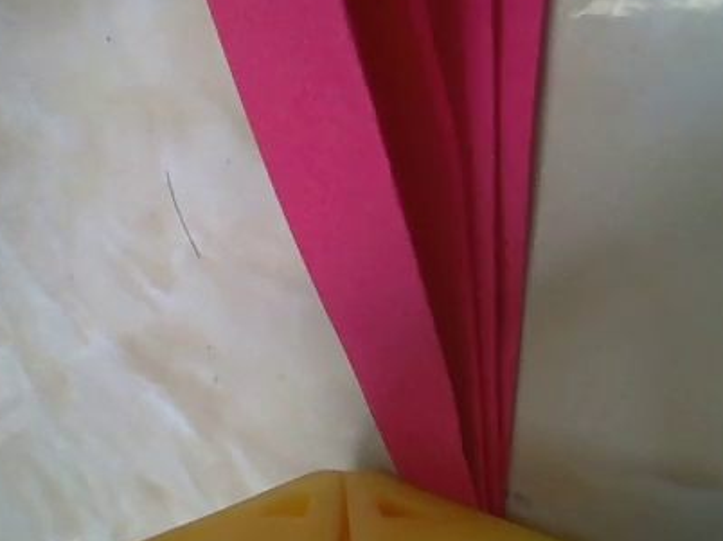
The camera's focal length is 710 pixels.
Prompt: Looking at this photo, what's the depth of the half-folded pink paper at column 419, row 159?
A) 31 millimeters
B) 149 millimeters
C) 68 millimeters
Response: C

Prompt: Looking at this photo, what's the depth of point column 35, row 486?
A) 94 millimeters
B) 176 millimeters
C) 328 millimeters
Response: B

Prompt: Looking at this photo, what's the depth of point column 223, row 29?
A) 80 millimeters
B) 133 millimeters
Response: A

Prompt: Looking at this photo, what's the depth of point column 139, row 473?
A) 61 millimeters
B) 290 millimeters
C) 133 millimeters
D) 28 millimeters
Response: C

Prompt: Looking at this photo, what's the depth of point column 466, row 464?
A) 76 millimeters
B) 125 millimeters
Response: A

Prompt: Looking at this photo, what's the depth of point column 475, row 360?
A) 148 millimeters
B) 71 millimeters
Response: B

